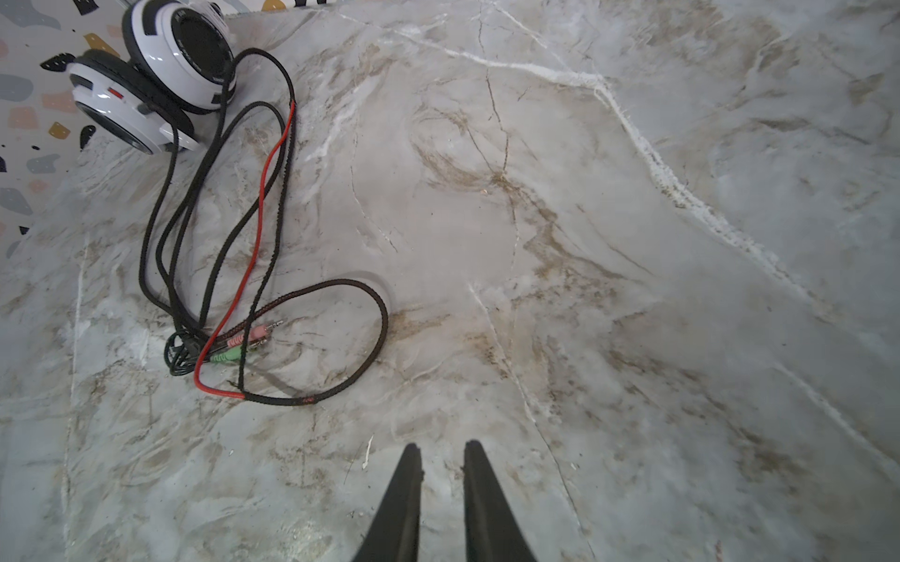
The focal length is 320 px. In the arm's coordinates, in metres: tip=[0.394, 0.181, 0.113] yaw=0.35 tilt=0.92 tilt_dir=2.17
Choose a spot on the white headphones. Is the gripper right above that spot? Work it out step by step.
White headphones: at (195, 59)
Spot straight below the gripper: (493, 442)
Gap right in the picture ≈ -0.271 m
Gap up in the picture ≈ 0.335 m
Picture right, in the arm's axes = (cos(yaw), sin(yaw)) = (cos(0.35), sin(0.35)) = (0.939, 0.343)
Picture up, in the arm's axes = (-sin(yaw), cos(yaw)) = (-0.343, 0.939)
Move = gap right · picture right + gap up · picture up = -0.271 · (0.939, 0.343) + 0.335 · (-0.343, 0.939) = (-0.369, 0.222) m
Goal = tip + move = (0.394, 0.181) + (-0.369, 0.222) = (0.025, 0.403) m
Distance to move = √((-0.369)² + 0.222²) = 0.431 m
Lined up (within 0.02 m)? 0.431 ≥ 0.02, so no
